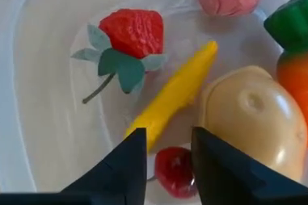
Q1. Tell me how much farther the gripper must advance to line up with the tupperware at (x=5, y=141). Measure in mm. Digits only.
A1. 21

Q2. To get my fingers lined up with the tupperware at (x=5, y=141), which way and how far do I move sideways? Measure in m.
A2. 0.083 left

